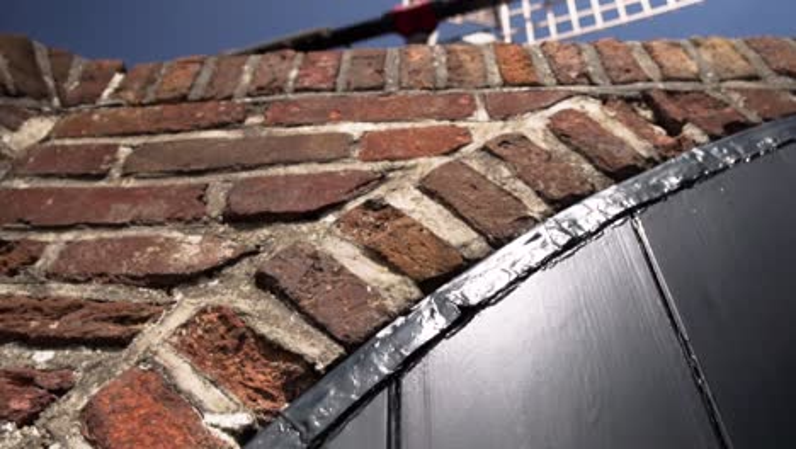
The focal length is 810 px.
Please report the distance between the lens and the red brick at (235, 153).
A) 43.5 in B) 20.6 in C) 29.9 in
C
From this vantage point, how far off is the surface at (73, 378)?
A) 44.9 in B) 83.3 in C) 24.2 in D) 154.6 in
C
Please tell me whether the surface at (655, 313) or the surface at (210, 104) is farther from the camera.
A) the surface at (210, 104) B) the surface at (655, 313)
A
What's the distance between the surface at (73, 378) and the red brick at (235, 153)?
A) 4.8 in B) 2.3 in C) 9.9 in D) 1.1 in
C
Camera-to-surface at (722, 50) range?
A) 20.9 in B) 33.5 in
B
